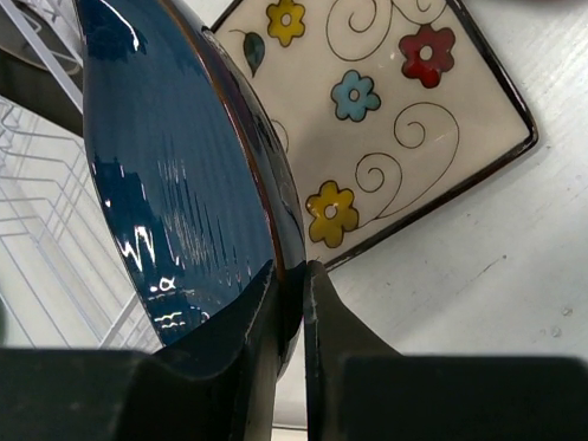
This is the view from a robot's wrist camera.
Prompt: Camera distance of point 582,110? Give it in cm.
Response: The camera is separated from point 582,110 by 25.4 cm.

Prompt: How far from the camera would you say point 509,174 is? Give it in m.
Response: In camera coordinates, point 509,174 has a depth of 0.281 m.

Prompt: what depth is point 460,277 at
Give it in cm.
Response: The camera is separated from point 460,277 by 30.9 cm.

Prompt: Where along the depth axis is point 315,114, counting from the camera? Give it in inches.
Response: Point 315,114 lies at roughly 13.5 in from the camera.

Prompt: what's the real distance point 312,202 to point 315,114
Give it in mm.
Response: Measured in 3D, the distance from point 312,202 to point 315,114 is 66 mm.

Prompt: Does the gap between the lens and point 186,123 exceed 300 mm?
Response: No.

